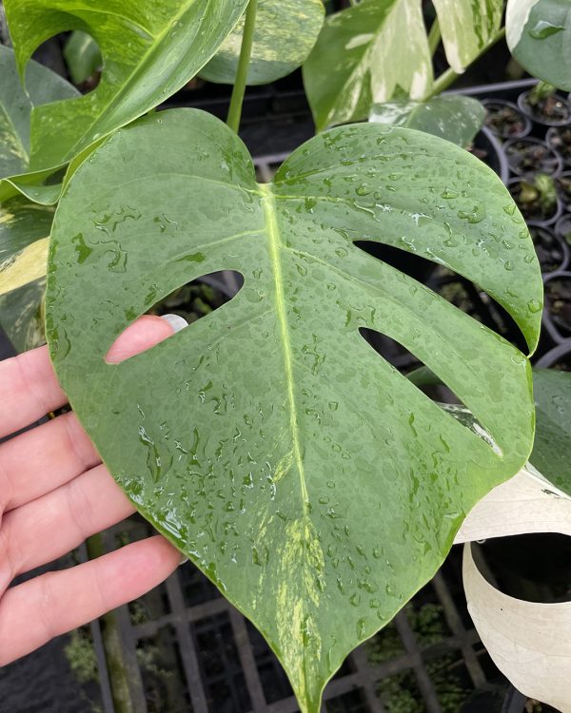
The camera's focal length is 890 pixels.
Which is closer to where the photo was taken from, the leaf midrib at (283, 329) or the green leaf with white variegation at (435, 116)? The leaf midrib.
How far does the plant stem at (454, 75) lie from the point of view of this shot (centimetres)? 35.5 cm.
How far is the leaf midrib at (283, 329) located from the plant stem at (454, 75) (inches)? 6.9 in.
